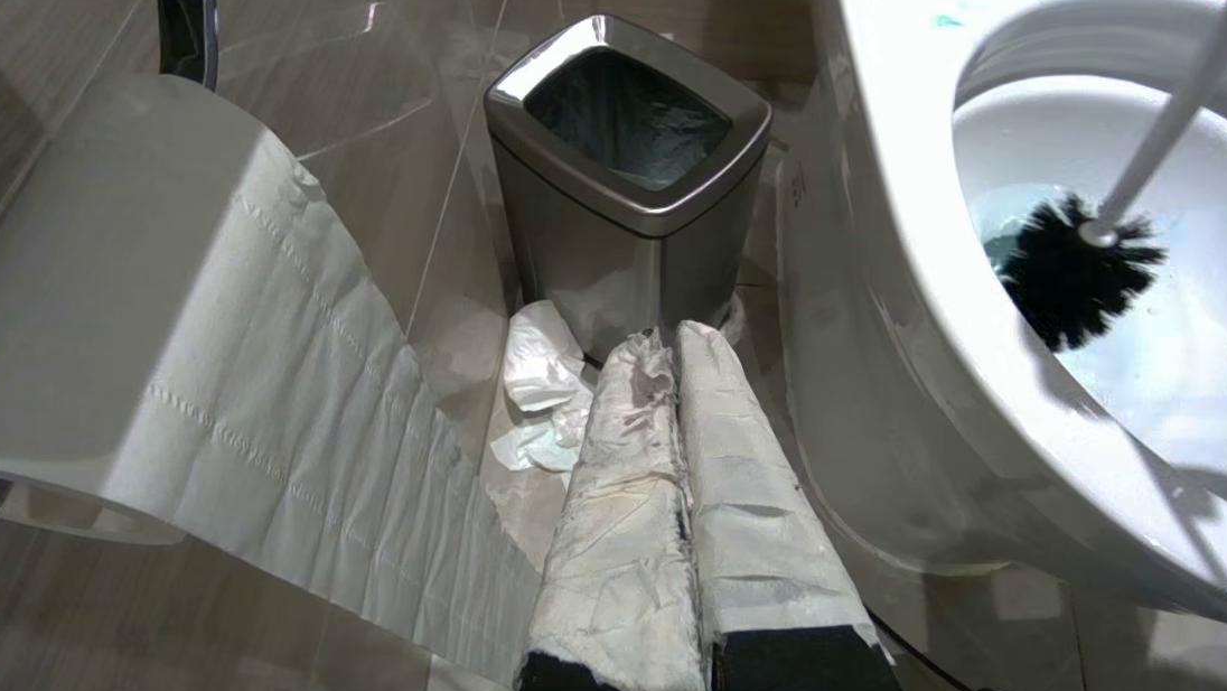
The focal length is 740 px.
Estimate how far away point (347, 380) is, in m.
0.25
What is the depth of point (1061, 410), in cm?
36.4
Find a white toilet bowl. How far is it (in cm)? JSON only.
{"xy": [887, 347], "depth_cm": 45.2}
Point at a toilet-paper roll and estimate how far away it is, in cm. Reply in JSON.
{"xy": [105, 315], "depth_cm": 16.0}
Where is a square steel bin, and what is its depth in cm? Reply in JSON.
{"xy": [627, 190], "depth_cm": 60.1}
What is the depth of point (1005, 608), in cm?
78.5
